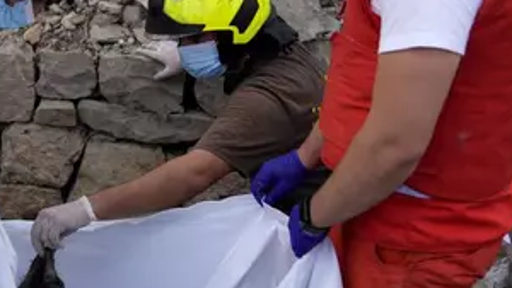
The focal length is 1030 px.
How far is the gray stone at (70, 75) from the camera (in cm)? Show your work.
Edges: (37, 77), (97, 77)
Actual size ~ 22.9 cm
Size in pixels = 97 - 37 = 60 px
Depth = focal length * actual size / size in pixels = 1030 * 22.9 / 60 = 393.1 cm
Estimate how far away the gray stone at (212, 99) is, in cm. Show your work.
Edges: (214, 78), (214, 116)
Actual size ~ 14.1 cm
Size in pixels = 116 - 78 = 38 px
Depth = focal length * actual size / size in pixels = 1030 * 14.1 / 38 = 382.2 cm
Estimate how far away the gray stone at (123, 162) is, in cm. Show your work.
Edges: (69, 193), (166, 159)
Actual size ~ 39.7 cm
Size in pixels = sqrt((166 - 69)**2 + (193 - 159)**2) = 103 px
Depth = focal length * actual size / size in pixels = 1030 * 39.7 / 103 = 397.0 cm
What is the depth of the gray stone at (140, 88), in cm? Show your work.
Edges: (97, 70), (181, 94)
Actual size ~ 32.3 cm
Size in pixels = sqrt((181 - 97)**2 + (94 - 70)**2) = 87 px
Depth = focal length * actual size / size in pixels = 1030 * 32.3 / 87 = 382.4 cm
